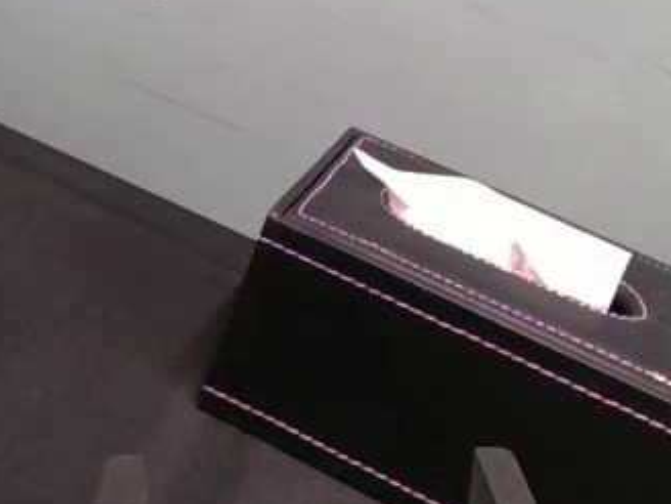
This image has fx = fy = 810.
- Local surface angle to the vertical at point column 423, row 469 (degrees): 2 degrees
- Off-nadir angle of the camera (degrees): 62 degrees
